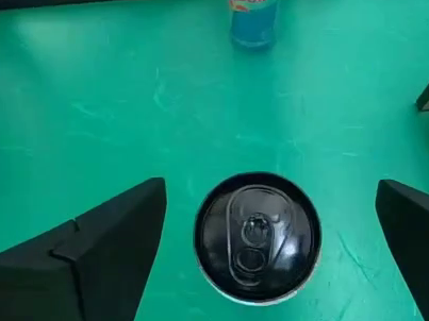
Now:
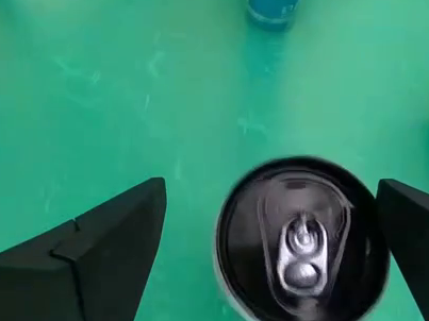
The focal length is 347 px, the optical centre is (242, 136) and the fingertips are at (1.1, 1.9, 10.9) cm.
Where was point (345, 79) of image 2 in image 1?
[326, 85]
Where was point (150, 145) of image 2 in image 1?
[164, 168]
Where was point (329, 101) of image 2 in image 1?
[314, 107]
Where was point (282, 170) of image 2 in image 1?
[243, 184]
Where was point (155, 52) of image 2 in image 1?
[158, 86]
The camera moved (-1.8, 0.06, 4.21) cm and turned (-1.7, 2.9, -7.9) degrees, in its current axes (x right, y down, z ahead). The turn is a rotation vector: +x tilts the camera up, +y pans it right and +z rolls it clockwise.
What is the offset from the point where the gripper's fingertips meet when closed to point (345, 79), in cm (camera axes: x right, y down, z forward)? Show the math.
In image 1: (326, 85)
Lens distortion: small
Corrected for the turn = (326, 85) rotated by (1.7, -2.9, 7.9) degrees = (315, 86)
Disparity in x = 315 - 345 = -30 px
Pixels from centre = 315 - 242 = 73 px
Depth = (focal length · move right - pixels from centre · move ahead) / disparity = (347 · (-1.8) - 73 · 4.21) / (-30) = (-624.6 - 307.33) / (-30) = -931.93 / (-30) = 31.1 cm
Right of the camera = (x - centre x) · depth / focal length = (345 - 242) · 31.1 / 347 = 9.2 cm
Down from the camera = (y - centre y) · depth / focal length = (79 - 136) · 31.1 / 347 = -5.1 cm
From the fingertips = (right, down, depth) - fingertips = (9.2, -5.1, 31.1) - (1.1, 1.9, 10.9) = (8.1, -7.0, 20.2) cm
Between the fingers? no
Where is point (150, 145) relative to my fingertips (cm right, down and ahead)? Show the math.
In image 1: (164, 168)
Lens distortion: small
Corrected for the turn = (164, 168) rotated by (1.7, -2.9, 7.9) degrees = (143, 146)
Disparity in x = 143 - 150 = -7 px, too small to triangulate
Depth by eye ≈ 27.5 cm
Right of the camera = (x - centre x) · depth / focal length = (150 - 242) · 27.5 / 347 = -7.3 cm
Down from the camera = (y - centre y) · depth / focal length = (145 - 136) · 27.5 / 347 = 0.7 cm
From the fingertips = (right, down, depth) - fingertips = (-7.3, 0.7, 27.5) - (1.1, 1.9, 10.9) = (-8.4, -1.2, 16.6) cm
Between the fingers? no
